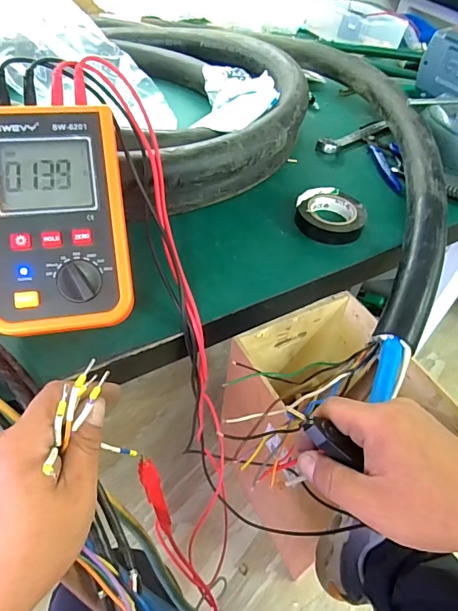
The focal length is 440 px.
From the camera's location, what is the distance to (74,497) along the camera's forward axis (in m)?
0.233

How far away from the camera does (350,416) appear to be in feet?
0.874

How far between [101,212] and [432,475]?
0.263 metres

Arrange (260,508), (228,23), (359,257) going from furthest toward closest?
(260,508)
(228,23)
(359,257)

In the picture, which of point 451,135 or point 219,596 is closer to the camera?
point 451,135

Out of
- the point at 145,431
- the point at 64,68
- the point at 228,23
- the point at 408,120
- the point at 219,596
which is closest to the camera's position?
the point at 64,68

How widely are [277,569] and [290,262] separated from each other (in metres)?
0.859

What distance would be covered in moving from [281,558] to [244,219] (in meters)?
0.870

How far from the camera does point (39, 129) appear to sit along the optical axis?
305mm

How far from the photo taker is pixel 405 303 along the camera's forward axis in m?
0.398

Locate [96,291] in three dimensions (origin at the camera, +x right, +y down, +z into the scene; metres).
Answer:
(-0.092, -0.010, 0.301)

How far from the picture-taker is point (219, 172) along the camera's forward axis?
16.36 inches

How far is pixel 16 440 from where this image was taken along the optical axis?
226 mm

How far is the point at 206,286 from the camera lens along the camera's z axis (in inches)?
15.60

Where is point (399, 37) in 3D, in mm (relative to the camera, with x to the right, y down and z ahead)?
(343, -539, 880)

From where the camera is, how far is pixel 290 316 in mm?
869

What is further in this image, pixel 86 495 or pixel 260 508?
pixel 260 508

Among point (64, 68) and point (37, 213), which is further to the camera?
point (64, 68)

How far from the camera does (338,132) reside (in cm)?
61.6

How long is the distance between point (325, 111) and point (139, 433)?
3.013 feet

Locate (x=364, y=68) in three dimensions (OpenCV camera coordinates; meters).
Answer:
(0.201, -0.352, 0.649)

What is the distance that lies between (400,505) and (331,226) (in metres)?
0.280

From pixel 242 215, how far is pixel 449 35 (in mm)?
387
